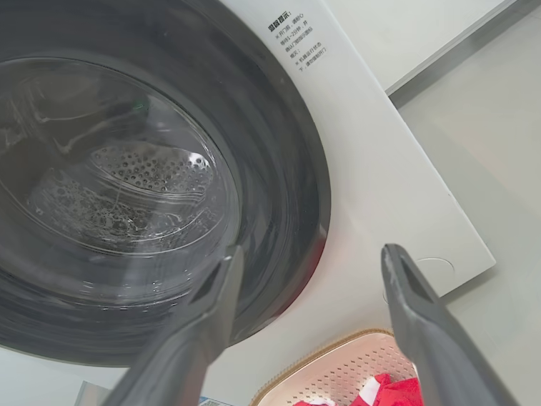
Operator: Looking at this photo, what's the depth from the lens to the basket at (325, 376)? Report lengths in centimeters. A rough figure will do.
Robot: 49
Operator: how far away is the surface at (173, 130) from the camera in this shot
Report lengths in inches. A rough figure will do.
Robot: 16
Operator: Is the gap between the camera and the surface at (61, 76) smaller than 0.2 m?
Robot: No
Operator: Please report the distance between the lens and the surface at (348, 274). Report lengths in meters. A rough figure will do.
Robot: 0.47
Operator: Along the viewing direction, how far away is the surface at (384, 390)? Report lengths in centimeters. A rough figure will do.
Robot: 42
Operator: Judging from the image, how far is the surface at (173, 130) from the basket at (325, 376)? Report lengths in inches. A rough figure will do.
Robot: 15
